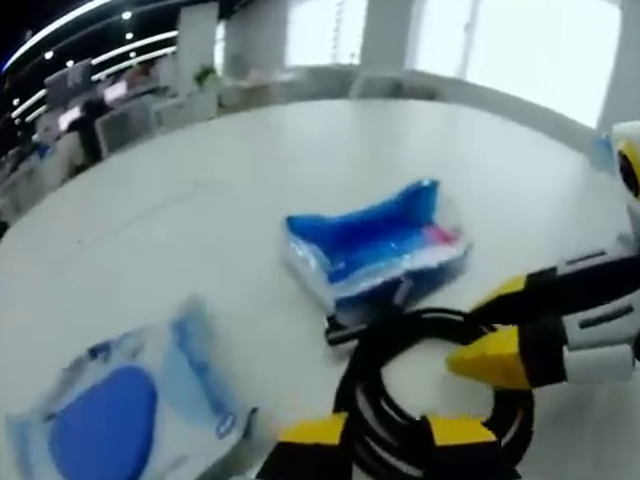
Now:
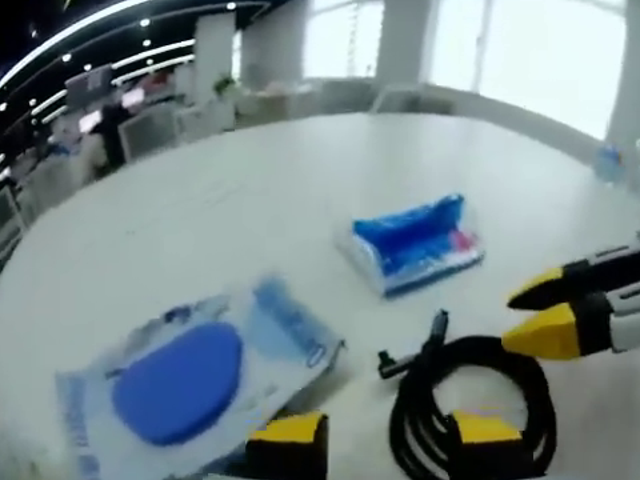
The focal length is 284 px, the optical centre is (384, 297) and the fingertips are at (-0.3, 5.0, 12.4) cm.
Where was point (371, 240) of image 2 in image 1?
[313, 241]
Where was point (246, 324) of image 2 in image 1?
[160, 369]
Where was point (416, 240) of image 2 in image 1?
[380, 237]
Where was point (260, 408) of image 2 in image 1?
out of view
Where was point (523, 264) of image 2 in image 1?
[509, 262]
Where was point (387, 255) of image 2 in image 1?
[340, 257]
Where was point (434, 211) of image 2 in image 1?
[402, 200]
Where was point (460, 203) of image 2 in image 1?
[434, 190]
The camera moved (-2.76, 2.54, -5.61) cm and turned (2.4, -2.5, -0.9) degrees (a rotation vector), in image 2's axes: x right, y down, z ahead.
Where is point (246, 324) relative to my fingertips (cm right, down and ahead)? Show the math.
Match in image 1: (160, 369)
Lens distortion: too large to triangulate
Depth by eye ≈ 18.3 cm
Right of the camera ≈ -9.8 cm
Down from the camera ≈ 1.9 cm
Offset = (right, down, depth) - fingertips = (-9.8, 1.9, 18.3) - (-0.3, 5.0, 12.4) = (-9.5, -3.1, 5.9) cm
Between the fingers? no
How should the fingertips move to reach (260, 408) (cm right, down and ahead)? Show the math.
Match in image 1: out of view, so can't triangulate
Depth by eye ≈ 13.8 cm
Right of the camera ≈ -6.9 cm
Down from the camera ≈ 6.2 cm
Offset = (right, down, depth) - fingertips = (-6.9, 6.2, 13.8) - (-0.3, 5.0, 12.4) = (-6.6, 1.2, 1.4) cm
Between the fingers? no
